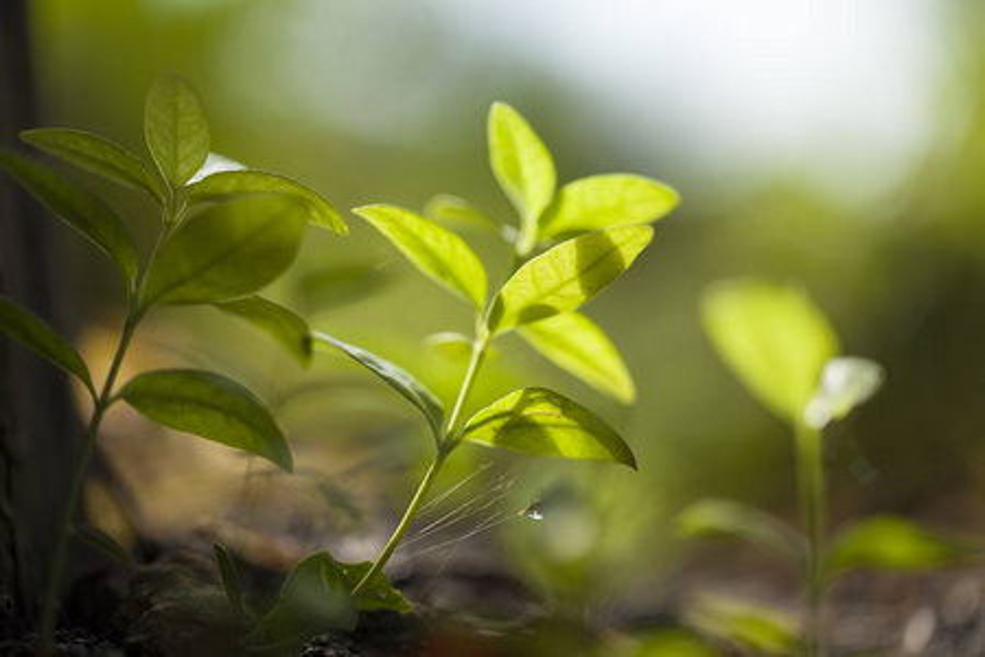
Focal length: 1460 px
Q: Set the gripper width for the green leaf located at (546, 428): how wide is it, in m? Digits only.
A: 0.012
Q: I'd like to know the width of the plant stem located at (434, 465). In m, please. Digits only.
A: 0.002
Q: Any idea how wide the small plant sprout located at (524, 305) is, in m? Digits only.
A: 0.063
